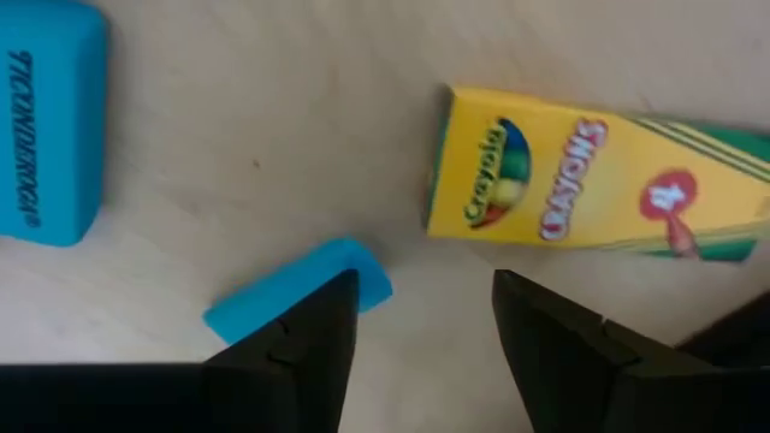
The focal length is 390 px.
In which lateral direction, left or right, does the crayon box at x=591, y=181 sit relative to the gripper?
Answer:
Right
